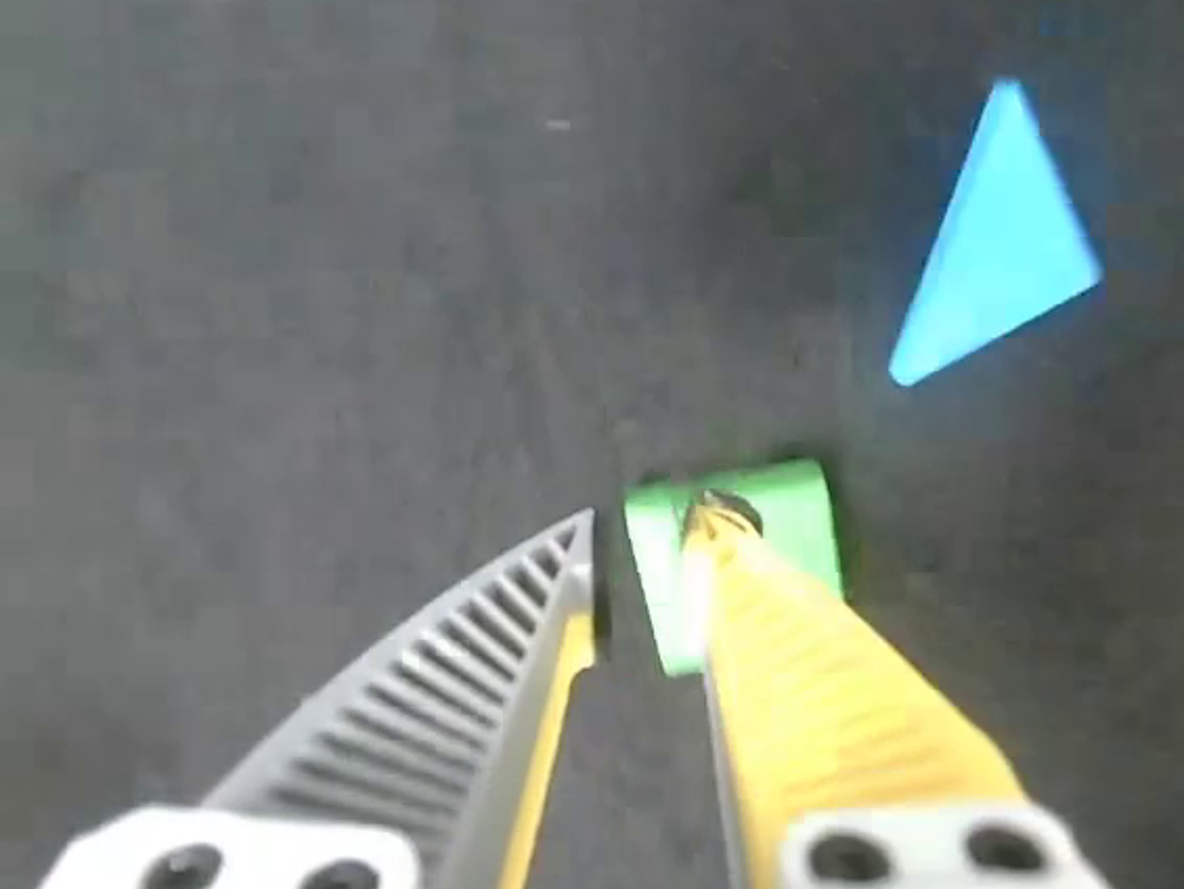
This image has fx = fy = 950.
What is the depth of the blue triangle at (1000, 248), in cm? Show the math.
Physical size ≈ 2.5 cm
Opposite edges: (940, 226), (1095, 284)
Size in pixels = √((1095 − 940)² + (284 − 226)²) = 165 px
Distance = focal length × physical size ÷ size in pixels = 950 × 2.5 ÷ 165 = 14.4 cm
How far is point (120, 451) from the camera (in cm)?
16.5
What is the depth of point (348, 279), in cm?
15.5
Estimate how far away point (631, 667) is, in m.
0.181
